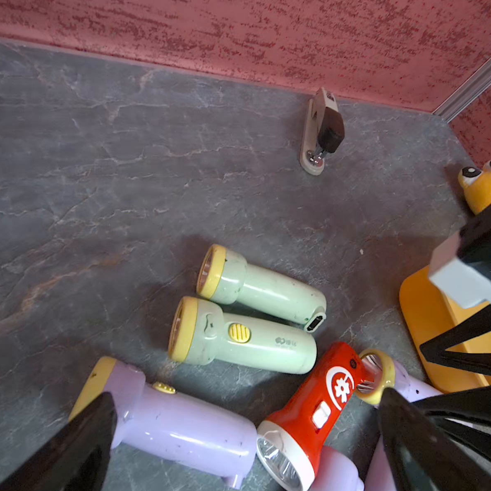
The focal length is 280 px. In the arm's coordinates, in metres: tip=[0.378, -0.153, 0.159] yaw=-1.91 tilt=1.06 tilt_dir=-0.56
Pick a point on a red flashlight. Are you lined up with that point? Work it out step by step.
Red flashlight: at (295, 429)
Going straight down, the gripper lands at: (186, 415)
Error right in the image ≈ 0.078 m
Error up in the image ≈ -0.008 m
Image right, in the arm's axes = (cos(yaw), sin(yaw)) = (cos(-1.91), sin(-1.91)) = (-0.333, -0.943)
Image up, in the arm's axes = (-sin(yaw), cos(yaw)) = (0.943, -0.333)
Move = error right × image right + error up × image up = 0.078 × (-0.333, -0.943) + (-0.008) × (0.943, -0.333) = (-0.034, -0.071) m
Target = tip + move = (0.378, -0.153) + (-0.034, -0.071) = (0.344, -0.224) m
Distance to move = √((-0.034)² + (-0.071)²) = 0.079 m
Lined up (within 0.02 m)? 0.079 ≥ 0.02, so no
